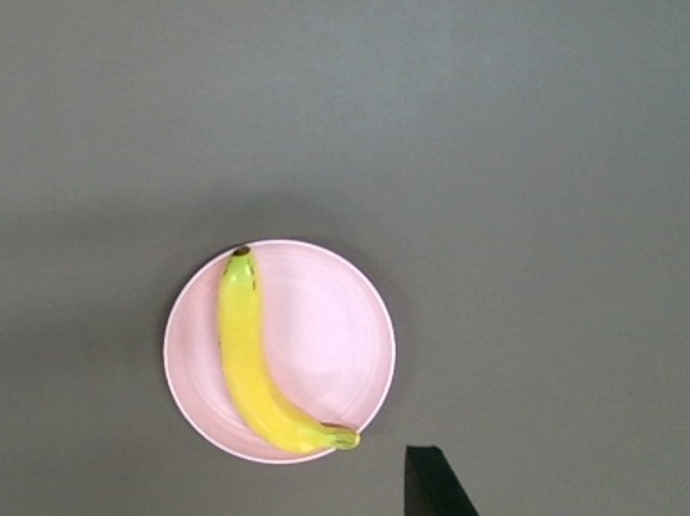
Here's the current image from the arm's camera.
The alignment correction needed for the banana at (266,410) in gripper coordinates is 3.3 centimetres right and 16.0 centimetres down.
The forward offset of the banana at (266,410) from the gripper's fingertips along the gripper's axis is 40.7 centimetres.
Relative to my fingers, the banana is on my right.
